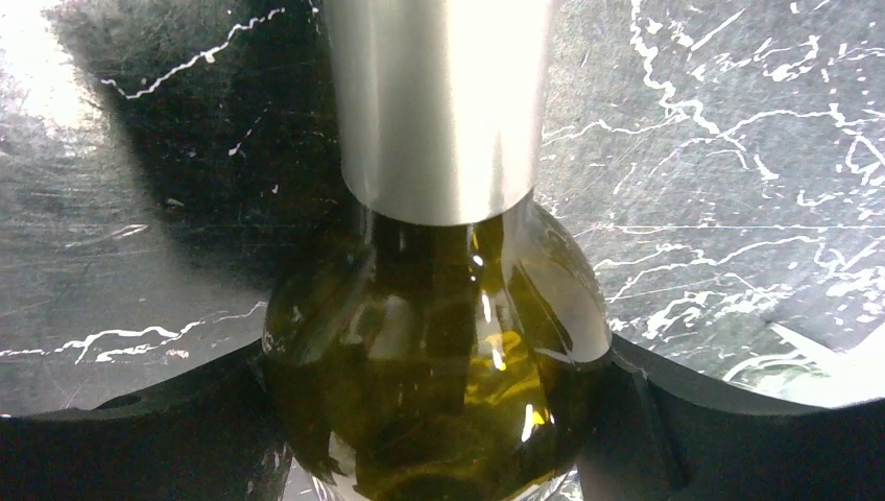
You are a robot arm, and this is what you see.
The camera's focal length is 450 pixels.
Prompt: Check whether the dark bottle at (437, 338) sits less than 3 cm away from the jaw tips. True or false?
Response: False

